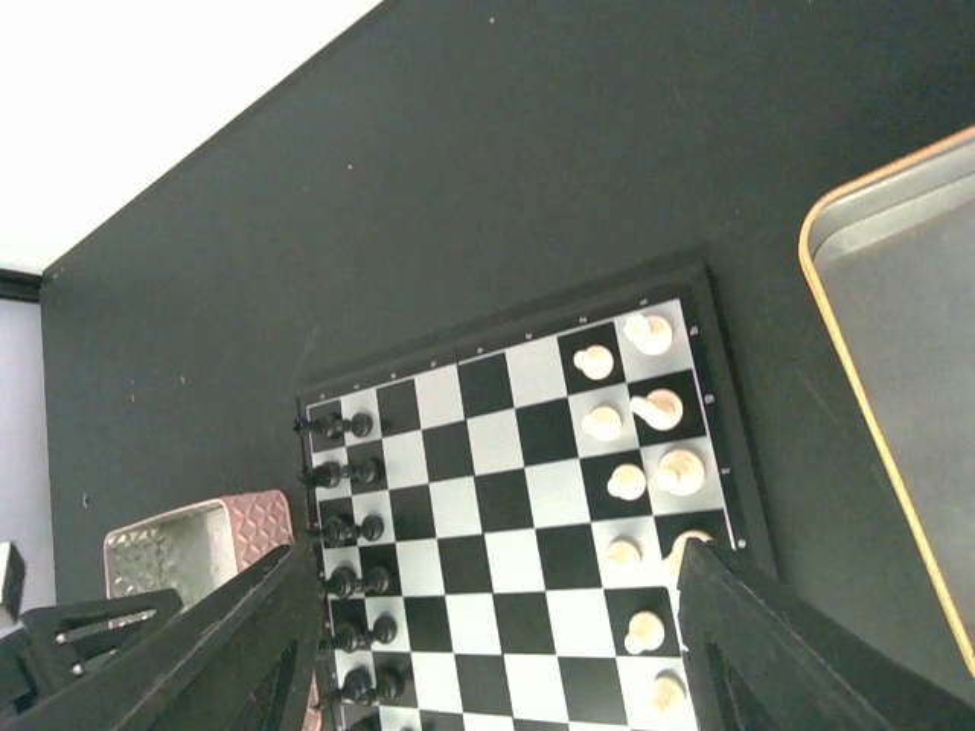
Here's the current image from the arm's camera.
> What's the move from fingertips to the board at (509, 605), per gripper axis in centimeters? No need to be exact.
right 1 / down 18 / forward 16
